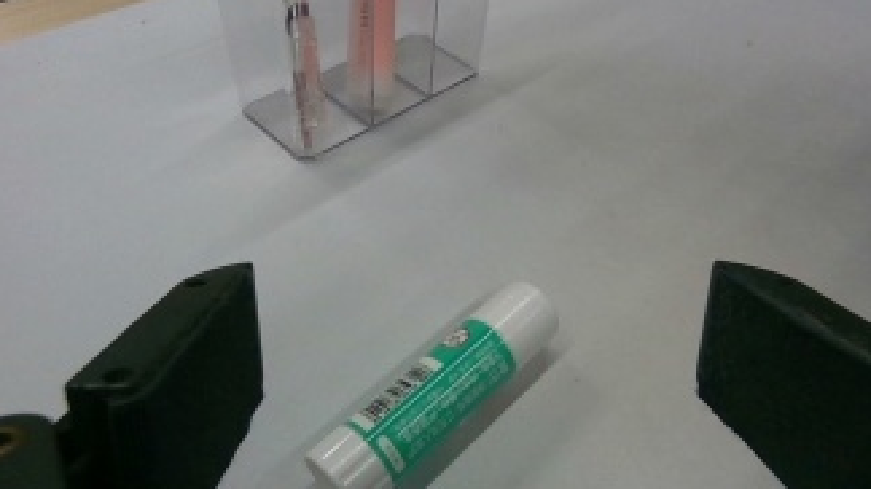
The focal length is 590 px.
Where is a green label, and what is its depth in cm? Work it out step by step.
Pixel: (442, 388)
Edges: (374, 448), (499, 339)
Size in pixels = √((499 - 374)² + (448 - 339)²) = 166 px
Actual size ≈ 5.4 cm
Distance from the camera = focal length · actual size / size in pixels = 590 · 5.4 / 166 = 19.2 cm
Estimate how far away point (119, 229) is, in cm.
24.7
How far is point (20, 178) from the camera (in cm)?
26.3
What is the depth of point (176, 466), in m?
0.068
